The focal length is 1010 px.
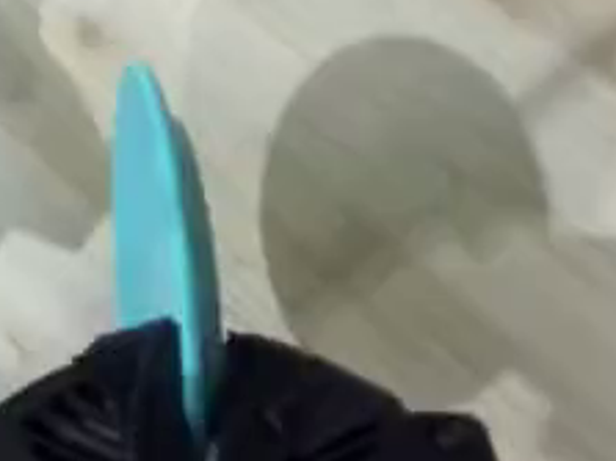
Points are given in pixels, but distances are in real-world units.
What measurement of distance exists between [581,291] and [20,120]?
208 millimetres

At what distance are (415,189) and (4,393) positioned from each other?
200 millimetres

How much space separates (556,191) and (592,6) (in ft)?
0.167

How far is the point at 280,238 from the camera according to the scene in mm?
337

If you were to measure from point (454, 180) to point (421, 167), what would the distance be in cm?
1.1

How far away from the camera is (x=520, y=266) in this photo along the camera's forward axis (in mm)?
306

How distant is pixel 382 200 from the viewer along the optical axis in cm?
31.9

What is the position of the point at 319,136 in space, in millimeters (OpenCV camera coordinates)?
(3, -29, 323)

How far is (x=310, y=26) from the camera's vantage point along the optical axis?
1.038ft

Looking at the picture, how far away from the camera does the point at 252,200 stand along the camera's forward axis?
338mm

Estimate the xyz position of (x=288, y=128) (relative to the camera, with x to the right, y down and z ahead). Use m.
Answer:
(-0.007, -0.033, 0.327)

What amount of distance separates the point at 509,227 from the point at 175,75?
0.395 feet

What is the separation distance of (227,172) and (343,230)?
45mm

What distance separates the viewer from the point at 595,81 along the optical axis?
11.25 inches

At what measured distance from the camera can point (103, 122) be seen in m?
0.356

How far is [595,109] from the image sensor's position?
287mm

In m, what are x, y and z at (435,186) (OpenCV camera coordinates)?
(0.037, -0.013, 0.311)

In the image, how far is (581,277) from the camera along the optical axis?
0.981ft
